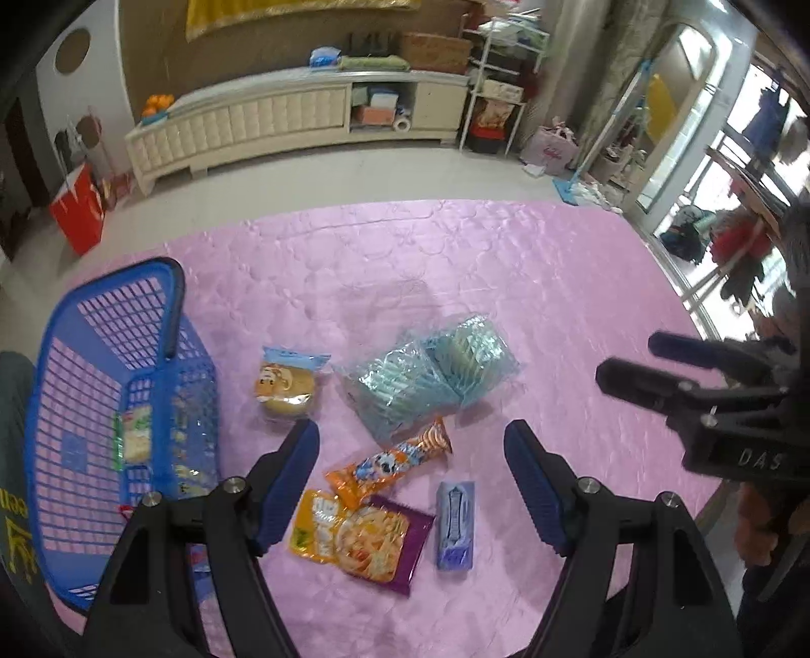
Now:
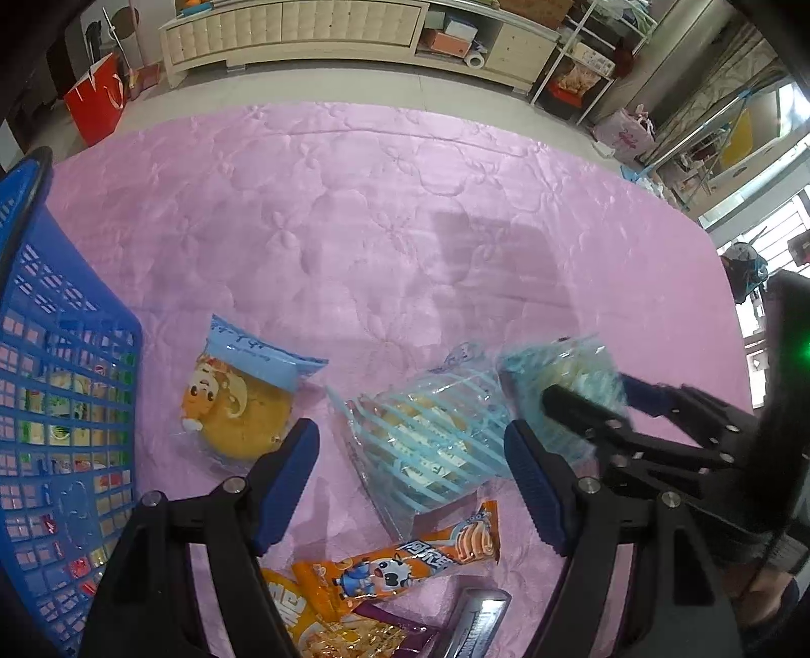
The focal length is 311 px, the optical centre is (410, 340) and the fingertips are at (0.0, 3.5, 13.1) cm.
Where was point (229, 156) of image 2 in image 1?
[243, 259]
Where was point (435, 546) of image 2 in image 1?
[407, 441]
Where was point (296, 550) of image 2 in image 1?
[328, 468]
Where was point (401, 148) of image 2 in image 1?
[349, 234]
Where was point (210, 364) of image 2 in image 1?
[269, 366]
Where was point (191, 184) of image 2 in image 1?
[224, 279]
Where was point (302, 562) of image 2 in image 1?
[332, 471]
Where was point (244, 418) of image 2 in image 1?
[291, 390]
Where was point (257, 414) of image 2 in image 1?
[297, 387]
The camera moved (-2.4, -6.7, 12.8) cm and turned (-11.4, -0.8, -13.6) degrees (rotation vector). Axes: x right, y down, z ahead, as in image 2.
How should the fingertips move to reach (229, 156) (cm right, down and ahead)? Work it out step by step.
In image 1: (243, 259)
Lens distortion: too large to triangulate
Depth ~ 17.9 cm
Right of the camera ~ -14.1 cm
Down from the camera ~ -14.3 cm
From the fingertips = (right, down, depth) - fingertips = (-14.1, -14.3, 17.9) - (0.0, 3.5, 13.1) = (-14.1, -17.8, 4.8) cm
Is that point where the fingertips would close? no
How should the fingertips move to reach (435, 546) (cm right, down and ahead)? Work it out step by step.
In image 1: (407, 441)
Lens distortion: too large to triangulate
Depth ~ 12.2 cm
Right of the camera ~ 1.1 cm
Down from the camera ~ 9.7 cm
From the fingertips = (right, down, depth) - fingertips = (1.1, 9.7, 12.2) - (0.0, 3.5, 13.1) = (1.1, 6.2, -0.9) cm
Is that point where the fingertips would close? no
